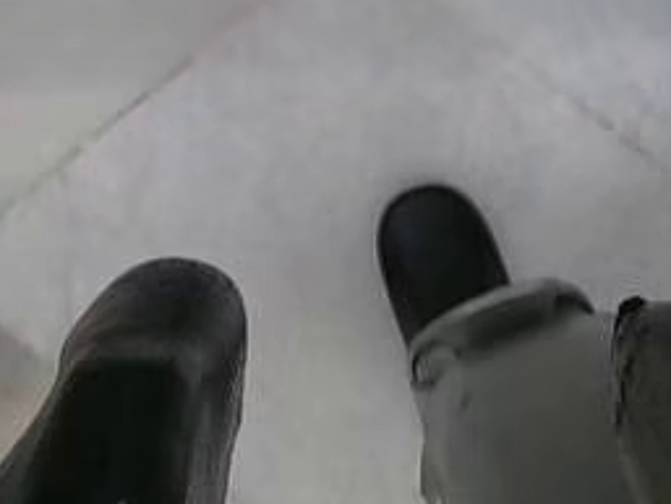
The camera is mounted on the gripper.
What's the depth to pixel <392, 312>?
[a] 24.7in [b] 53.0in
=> a
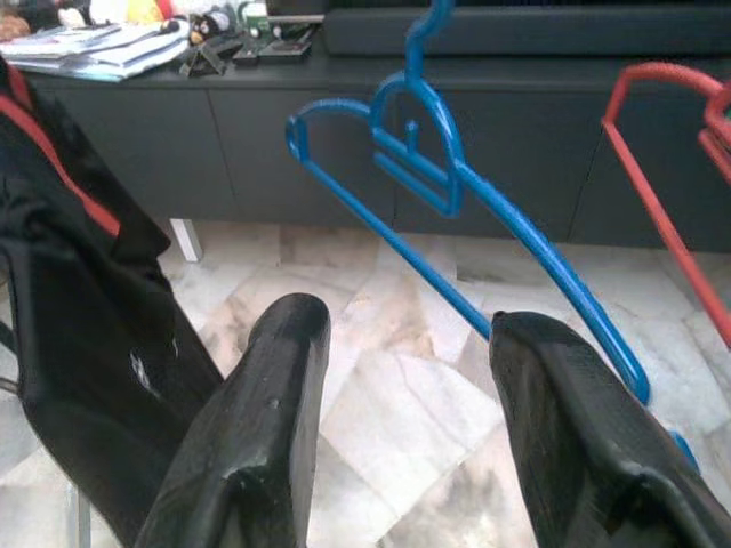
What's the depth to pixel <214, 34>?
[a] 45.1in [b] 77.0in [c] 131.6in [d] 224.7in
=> a
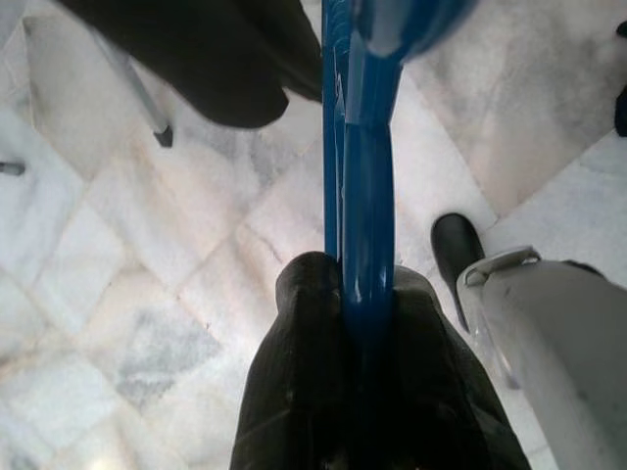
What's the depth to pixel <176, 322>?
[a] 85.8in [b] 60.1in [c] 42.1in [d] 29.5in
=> d
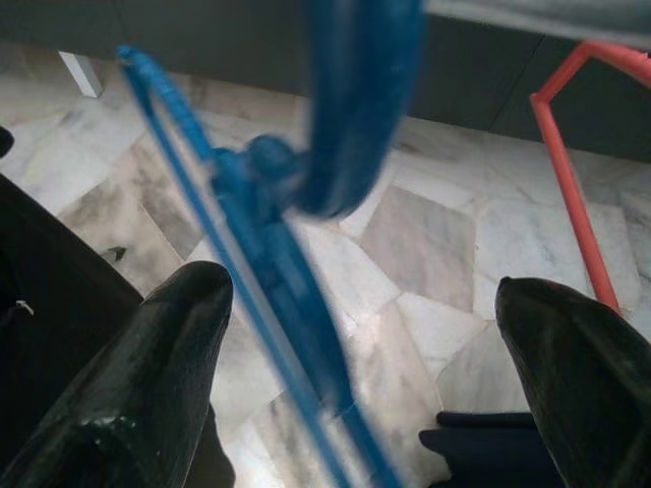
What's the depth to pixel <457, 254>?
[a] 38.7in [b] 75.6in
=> a
